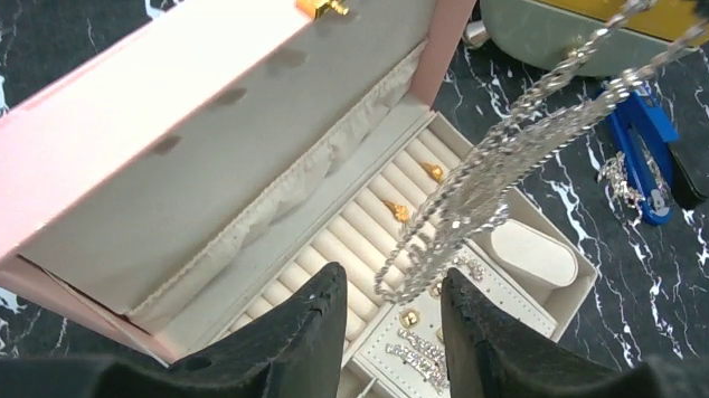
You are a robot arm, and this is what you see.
[INFO] measured fingertip distance to the jewelry @ (429,169): 198 mm
[INFO] the gold stud @ (409,315) offset from the fingertips along pointing direction: 63 mm
[INFO] gripper tip distance to the pink box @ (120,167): 79 mm
